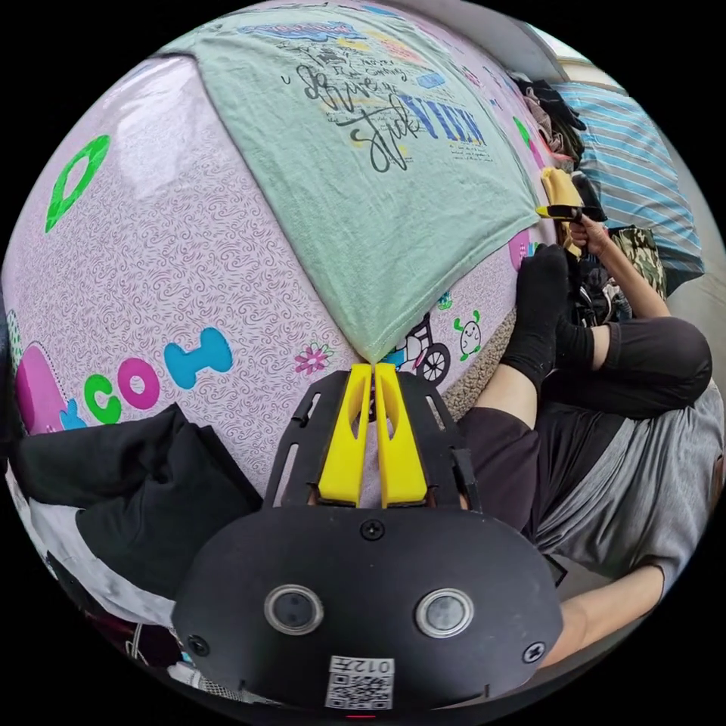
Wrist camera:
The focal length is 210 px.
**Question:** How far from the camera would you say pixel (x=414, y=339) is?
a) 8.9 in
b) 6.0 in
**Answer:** a

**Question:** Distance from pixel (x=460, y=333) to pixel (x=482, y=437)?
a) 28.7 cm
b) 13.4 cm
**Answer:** b

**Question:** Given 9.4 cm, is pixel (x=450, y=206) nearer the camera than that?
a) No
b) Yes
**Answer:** a

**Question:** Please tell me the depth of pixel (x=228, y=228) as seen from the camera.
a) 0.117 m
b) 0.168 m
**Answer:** a

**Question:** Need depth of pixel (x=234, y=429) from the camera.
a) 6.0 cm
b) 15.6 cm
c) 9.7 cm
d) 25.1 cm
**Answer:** b

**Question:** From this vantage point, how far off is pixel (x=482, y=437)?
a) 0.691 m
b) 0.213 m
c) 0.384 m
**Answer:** b

